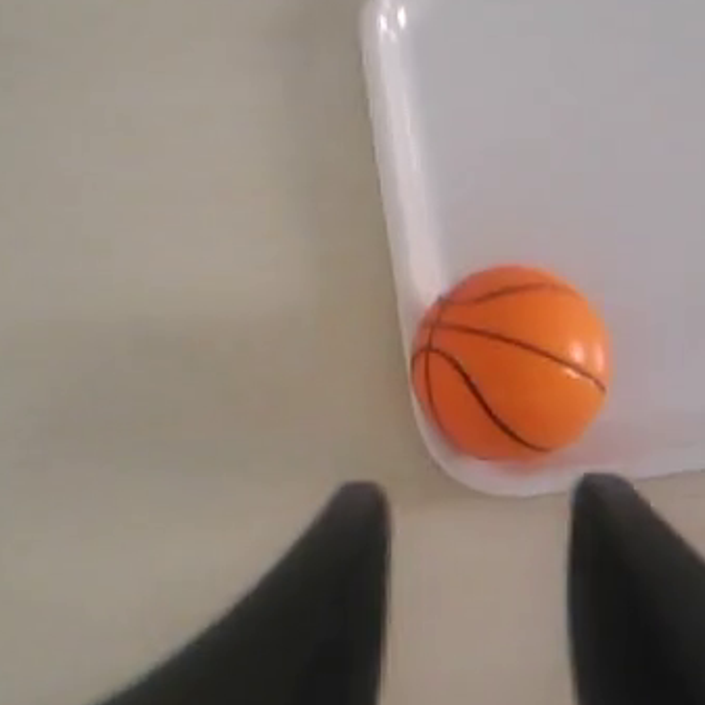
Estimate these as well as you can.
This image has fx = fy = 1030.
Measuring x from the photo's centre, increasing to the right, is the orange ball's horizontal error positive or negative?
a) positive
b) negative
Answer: a)
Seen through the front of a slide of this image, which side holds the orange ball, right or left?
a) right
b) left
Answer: a)
